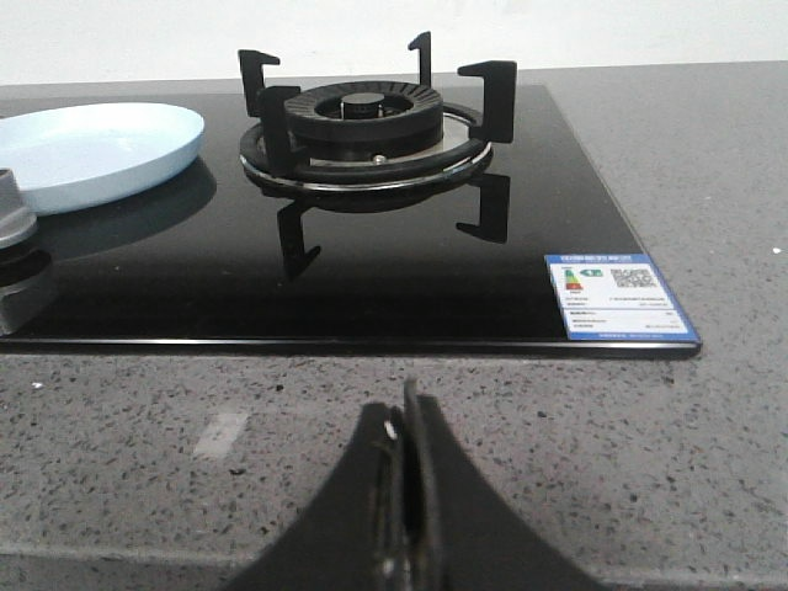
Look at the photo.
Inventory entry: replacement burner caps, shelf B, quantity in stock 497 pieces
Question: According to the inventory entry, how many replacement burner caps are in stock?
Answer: There are 497 pieces in stock.

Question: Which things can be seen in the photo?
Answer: A black cooktop with a burner and pan supports, a pale blue dish, part of a silvery knob-like object, a printed energy label and dark gripper jaws are in view.

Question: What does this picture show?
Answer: A close view of a black glass gas cooktop with a burner, set in a speckled grey countertop, with a pale blue dish at the left and dark gripper jaws in the foreground.

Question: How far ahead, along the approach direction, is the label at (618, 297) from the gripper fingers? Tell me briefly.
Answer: The gripper's remaining advance to be level with the label at (618, 297) is 5.3 in.

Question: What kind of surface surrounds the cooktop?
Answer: It is surrounded by a grey, speckled, stone-like countertop.

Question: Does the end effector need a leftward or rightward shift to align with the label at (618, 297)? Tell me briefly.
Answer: For alignment with the label at (618, 297), the direction of travel is right.

